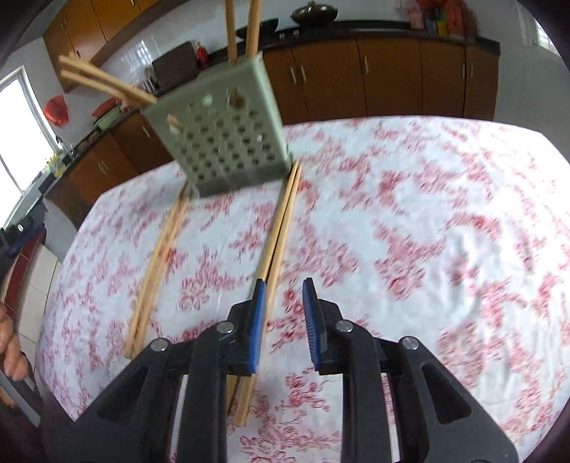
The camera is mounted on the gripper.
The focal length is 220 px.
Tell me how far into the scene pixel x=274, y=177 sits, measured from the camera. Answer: ~10.1 in
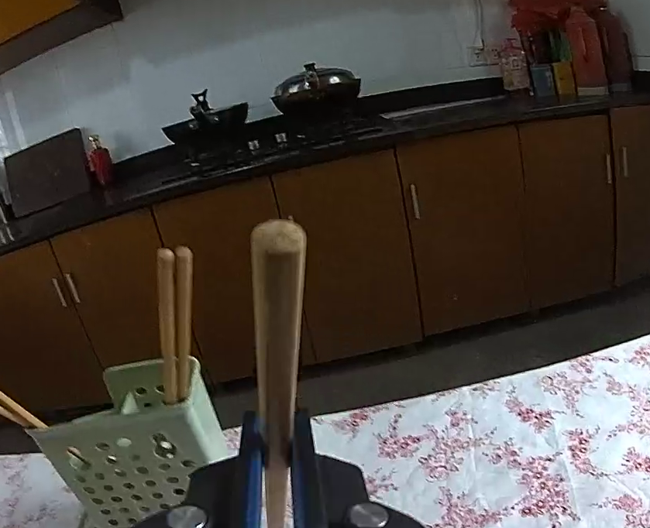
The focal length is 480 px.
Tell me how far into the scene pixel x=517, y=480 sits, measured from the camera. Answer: ~13.4 in
